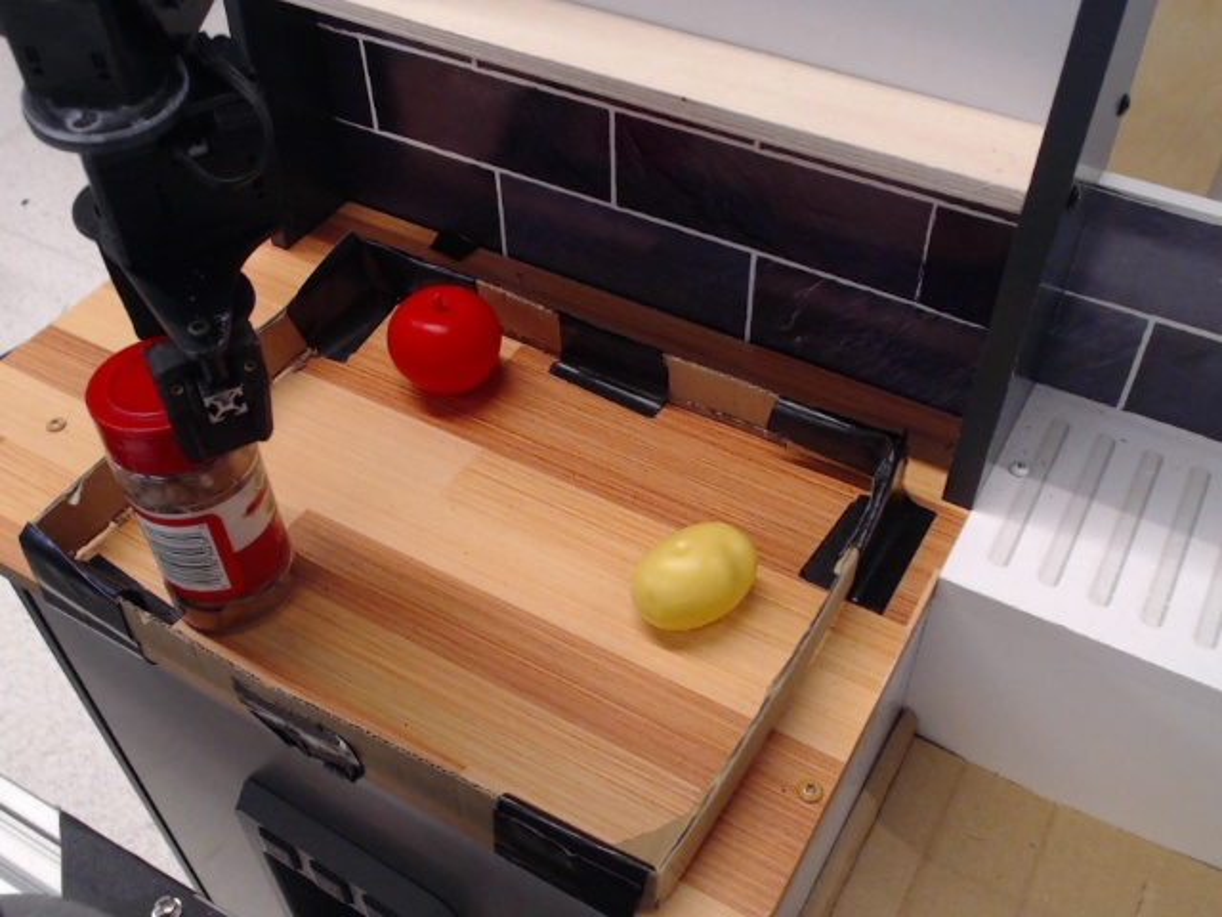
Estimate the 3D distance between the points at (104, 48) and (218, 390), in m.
0.090
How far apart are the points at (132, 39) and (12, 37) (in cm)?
2.6
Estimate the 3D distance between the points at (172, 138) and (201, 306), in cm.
4.3
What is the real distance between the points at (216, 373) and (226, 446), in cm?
5.0
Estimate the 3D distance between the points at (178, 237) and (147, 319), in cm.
7.9
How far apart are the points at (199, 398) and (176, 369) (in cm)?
1.4
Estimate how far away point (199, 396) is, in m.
0.324
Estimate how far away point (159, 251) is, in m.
0.317
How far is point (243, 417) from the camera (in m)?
0.352
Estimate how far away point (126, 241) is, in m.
0.309
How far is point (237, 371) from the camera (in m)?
0.325
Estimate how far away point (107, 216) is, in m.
0.302
